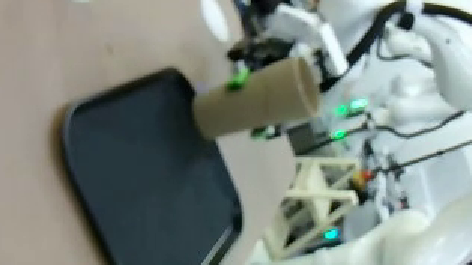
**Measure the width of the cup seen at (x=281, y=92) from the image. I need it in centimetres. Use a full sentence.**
The true width of the cup seen at (x=281, y=92) is 6.8 cm.

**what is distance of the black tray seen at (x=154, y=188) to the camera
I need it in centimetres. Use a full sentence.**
From where the picture was taken, the black tray seen at (x=154, y=188) is about 64.6 cm away.

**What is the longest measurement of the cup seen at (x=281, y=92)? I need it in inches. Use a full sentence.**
Judging from the image, the cup seen at (x=281, y=92) is about 7.0 in long.

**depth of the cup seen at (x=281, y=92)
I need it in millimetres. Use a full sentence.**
The depth of the cup seen at (x=281, y=92) is 708 mm.

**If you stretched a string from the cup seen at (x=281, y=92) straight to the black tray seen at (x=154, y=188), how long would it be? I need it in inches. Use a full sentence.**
The direct distance between the cup seen at (x=281, y=92) and the black tray seen at (x=154, y=188) works out to 8.1 in.

